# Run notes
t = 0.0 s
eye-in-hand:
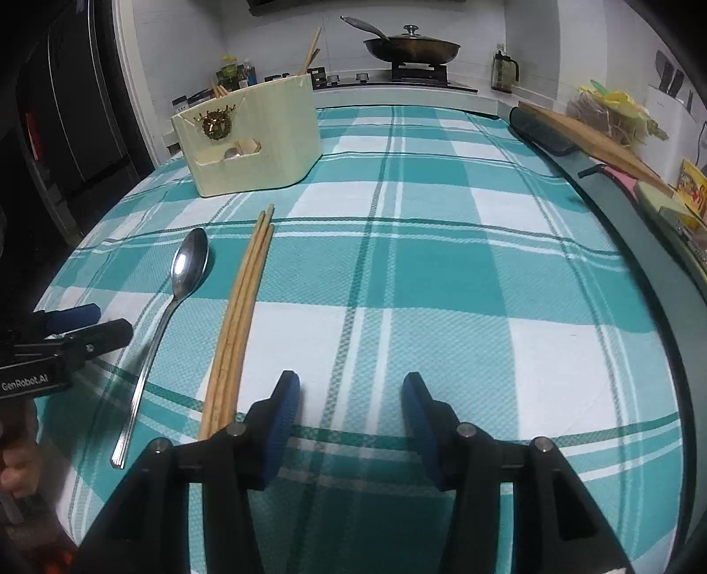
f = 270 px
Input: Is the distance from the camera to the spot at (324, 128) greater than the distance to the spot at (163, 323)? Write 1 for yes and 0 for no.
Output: 1
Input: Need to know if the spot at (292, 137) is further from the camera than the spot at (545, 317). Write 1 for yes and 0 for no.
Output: 1
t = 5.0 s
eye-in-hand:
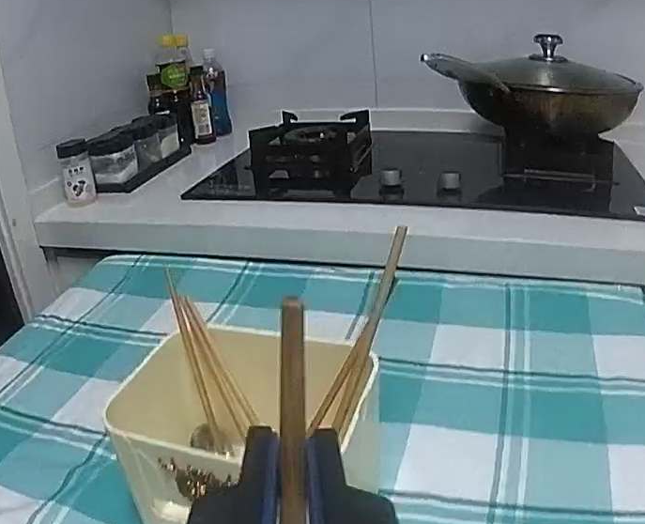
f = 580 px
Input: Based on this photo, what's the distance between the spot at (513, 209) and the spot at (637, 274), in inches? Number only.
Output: 7.8
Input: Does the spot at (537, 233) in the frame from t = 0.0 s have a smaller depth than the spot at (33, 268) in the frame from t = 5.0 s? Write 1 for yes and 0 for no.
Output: 1
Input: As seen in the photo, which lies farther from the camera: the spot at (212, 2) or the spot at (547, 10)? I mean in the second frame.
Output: spot at (212, 2)
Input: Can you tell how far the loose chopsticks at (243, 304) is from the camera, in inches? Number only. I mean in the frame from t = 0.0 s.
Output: 6.7
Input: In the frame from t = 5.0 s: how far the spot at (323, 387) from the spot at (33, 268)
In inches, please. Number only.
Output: 28.0
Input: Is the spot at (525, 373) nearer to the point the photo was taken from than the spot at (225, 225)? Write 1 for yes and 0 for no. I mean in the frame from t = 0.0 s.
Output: 1
